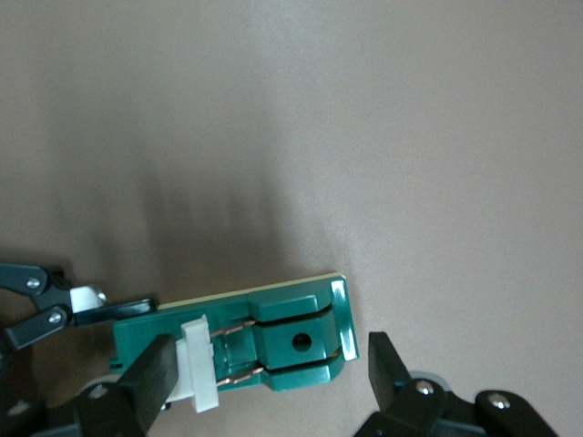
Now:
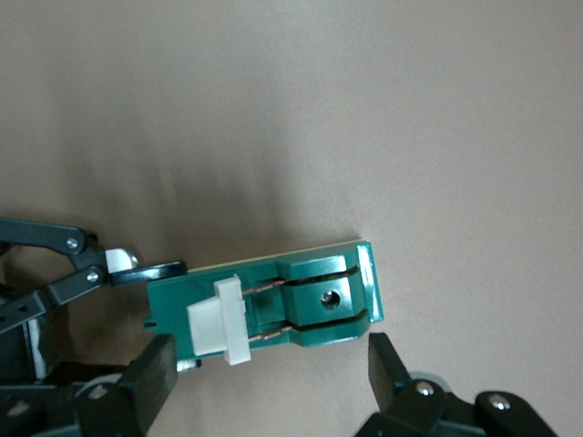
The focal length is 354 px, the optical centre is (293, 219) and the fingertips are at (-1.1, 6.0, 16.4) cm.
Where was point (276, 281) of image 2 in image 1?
[247, 321]
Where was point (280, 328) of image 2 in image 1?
[250, 370]
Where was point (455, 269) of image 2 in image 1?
[434, 302]
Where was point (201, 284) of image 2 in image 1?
[170, 323]
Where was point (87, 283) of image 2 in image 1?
[49, 325]
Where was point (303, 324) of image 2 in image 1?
[274, 367]
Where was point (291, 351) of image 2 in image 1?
[264, 392]
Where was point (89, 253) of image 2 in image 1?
[53, 292]
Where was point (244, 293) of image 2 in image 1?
[213, 335]
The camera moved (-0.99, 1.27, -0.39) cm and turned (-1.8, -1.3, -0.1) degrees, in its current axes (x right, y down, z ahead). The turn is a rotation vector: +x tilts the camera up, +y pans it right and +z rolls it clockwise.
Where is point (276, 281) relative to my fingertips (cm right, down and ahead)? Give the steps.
In image 1: (247, 321)
Lens distortion: small
With the camera's turn undone = (247, 321) rotated by (1.8, 1.3, 0.1) degrees = (255, 309)
Disparity in y = 309 - 281 = 28 px
Pixels from centre = 309 - 219 = 90 px
Depth = (focal length * move down - pixels from centre * move ahead) / disparity = (354 * 1.27 - 90 * (-0.39)) / 28 = (449.58 - (-35.1)) / 28 = 484.68 / 28 = 17.3 cm
Right of the camera = (x - centre x) * depth / focal length = (276 - 293) * 17.3 / 354 = -0.8 cm
Down from the camera = (y - centre y) * depth / focal length = (281 - 219) * 17.3 / 354 = 3.0 cm
From the fingertips = (right, down, depth) - fingertips = (-0.8, 3.0, 17.3) - (-1.1, 6.0, 16.4) = (0.3, -3.0, 0.9) cm
Between the fingers? no
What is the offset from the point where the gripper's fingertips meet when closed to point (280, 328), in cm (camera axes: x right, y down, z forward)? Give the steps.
In image 1: (250, 370)
Lens distortion: small
With the camera's turn undone = (250, 370) rotated by (1.8, 1.3, 0.1) degrees = (258, 357)
Disparity in y = 357 - 328 = 29 px
Pixels from centre = 357 - 219 = 138 px
Depth = (focal length * move down - pixels from centre * move ahead) / disparity = (354 * 1.27 - 138 * (-0.39)) / 29 = (449.58 - (-53.82)) / 29 = 503.4 / 29 = 17.4 cm
Right of the camera = (x - centre x) * depth / focal length = (280 - 293) * 17.4 / 354 = -0.6 cm
Down from the camera = (y - centre y) * depth / focal length = (328 - 219) * 17.4 / 354 = 5.4 cm
From the fingertips = (right, down, depth) - fingertips = (-0.6, 5.4, 17.4) - (-1.1, 6.0, 16.4) = (0.5, -0.6, 1.0) cm
Between the fingers? maybe
